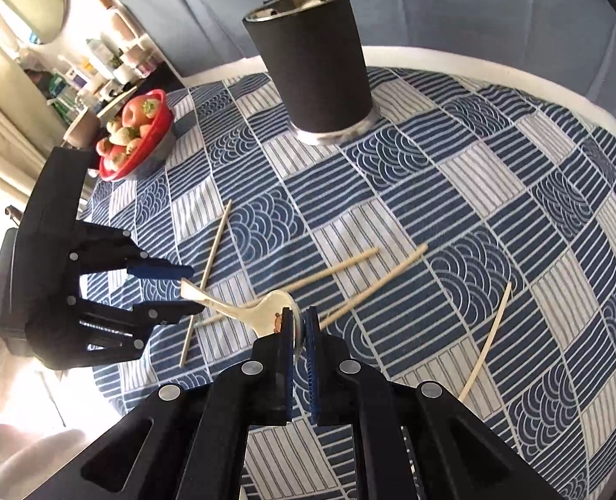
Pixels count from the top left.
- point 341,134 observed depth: 28.3 centimeters
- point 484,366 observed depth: 16.3 centimeters
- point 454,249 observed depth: 20.7 centimeters
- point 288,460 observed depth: 17.3 centimeters
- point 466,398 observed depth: 15.7 centimeters
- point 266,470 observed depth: 17.2 centimeters
